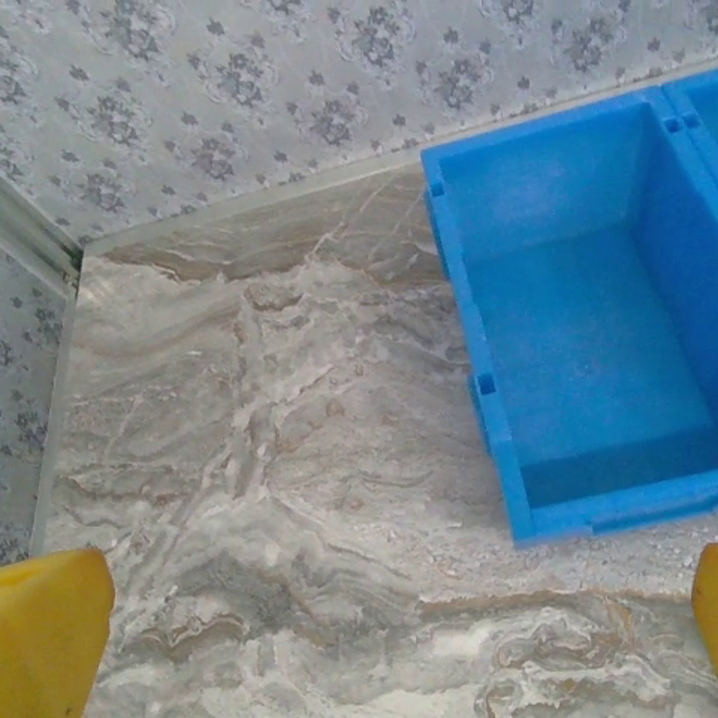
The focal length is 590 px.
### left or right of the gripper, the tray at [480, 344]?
Right

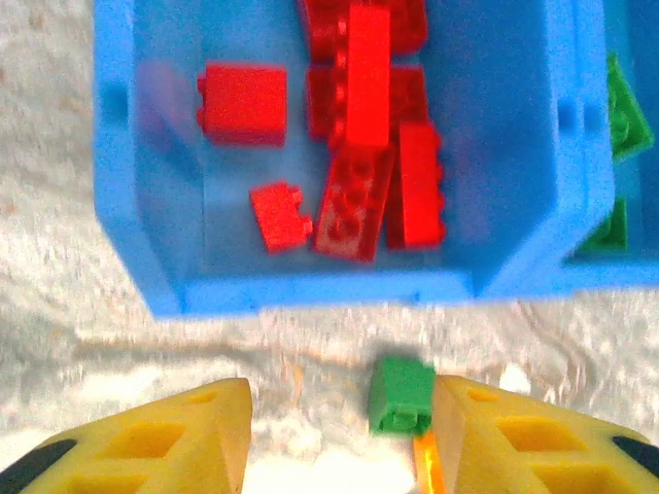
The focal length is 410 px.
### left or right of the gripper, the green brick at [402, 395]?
Right

